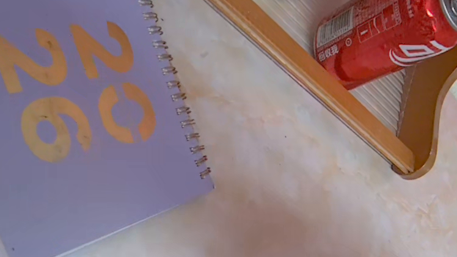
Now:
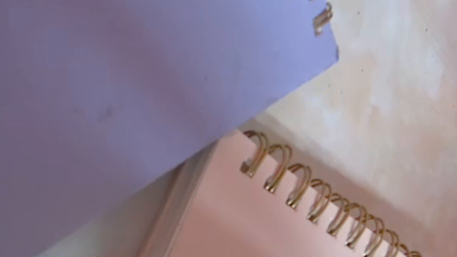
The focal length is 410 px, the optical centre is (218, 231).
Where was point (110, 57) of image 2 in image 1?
[113, 173]
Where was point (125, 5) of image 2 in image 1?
[118, 158]
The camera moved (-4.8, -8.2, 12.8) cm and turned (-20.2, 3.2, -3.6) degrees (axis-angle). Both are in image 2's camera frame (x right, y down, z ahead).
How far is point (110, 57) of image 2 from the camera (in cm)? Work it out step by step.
Same point in image 1: (113, 173)
Lens distortion: small, but non-square pixels can throw off triangulation
Depth by eye: about 7.8 cm
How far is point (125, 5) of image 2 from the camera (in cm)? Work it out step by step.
Same point in image 1: (118, 158)
Lens distortion: small, but non-square pixels can throw off triangulation
Depth by eye: about 7.8 cm
